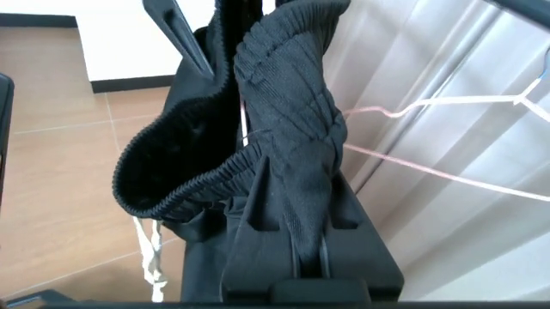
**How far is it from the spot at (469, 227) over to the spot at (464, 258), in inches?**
They're about 4 inches apart.

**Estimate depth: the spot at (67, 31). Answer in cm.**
Looks like 191 centimetres.

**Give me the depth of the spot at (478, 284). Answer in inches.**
Roughly 33 inches from the viewpoint.

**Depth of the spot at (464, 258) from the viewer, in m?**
The camera is 0.86 metres from the spot at (464, 258).

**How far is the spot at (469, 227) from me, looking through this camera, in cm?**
I'd estimate 84 centimetres.

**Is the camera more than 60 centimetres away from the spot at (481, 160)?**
Yes

